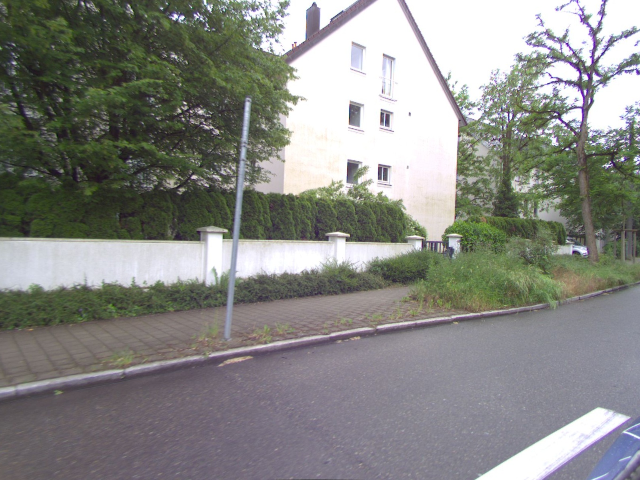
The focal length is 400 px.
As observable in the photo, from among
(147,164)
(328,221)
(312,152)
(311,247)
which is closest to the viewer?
(147,164)

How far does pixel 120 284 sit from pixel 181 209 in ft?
6.62

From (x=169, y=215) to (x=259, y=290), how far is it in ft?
7.82

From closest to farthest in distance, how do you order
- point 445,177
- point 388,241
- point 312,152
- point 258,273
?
point 258,273
point 388,241
point 312,152
point 445,177

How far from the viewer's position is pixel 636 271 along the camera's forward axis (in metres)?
14.9

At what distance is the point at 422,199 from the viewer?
846 inches

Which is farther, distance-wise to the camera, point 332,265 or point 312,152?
point 312,152

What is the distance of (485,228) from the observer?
649 inches

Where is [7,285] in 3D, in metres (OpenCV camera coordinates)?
(-4.92, 0.68, 6.22)

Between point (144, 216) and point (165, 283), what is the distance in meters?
1.36

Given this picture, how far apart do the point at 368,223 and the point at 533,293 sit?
5018 mm

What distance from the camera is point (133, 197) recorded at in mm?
7801

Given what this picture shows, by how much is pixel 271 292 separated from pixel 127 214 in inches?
128

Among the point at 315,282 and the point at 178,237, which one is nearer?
the point at 178,237

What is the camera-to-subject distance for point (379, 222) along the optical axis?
1300cm

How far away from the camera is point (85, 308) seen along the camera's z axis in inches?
248

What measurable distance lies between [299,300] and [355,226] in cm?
417

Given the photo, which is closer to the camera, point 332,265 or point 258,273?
point 258,273

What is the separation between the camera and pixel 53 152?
6599mm

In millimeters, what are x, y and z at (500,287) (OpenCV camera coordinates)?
(4003, 998, 8846)

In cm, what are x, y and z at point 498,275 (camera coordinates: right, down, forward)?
(396, 75, 888)

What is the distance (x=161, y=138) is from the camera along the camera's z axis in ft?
30.4

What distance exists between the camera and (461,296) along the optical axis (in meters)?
8.18
